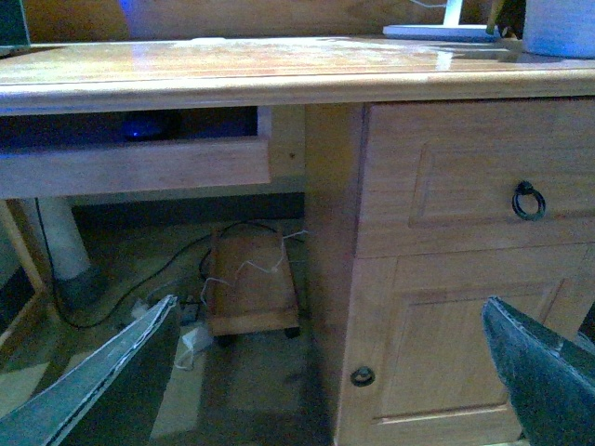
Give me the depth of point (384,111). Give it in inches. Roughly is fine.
15 inches
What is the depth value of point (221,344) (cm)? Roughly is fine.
100 centimeters
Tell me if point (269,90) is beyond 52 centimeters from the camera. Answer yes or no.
no
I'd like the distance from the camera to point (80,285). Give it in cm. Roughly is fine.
112 centimeters
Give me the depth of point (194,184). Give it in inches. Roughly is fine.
15 inches
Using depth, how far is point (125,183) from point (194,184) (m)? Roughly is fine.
0.07 meters
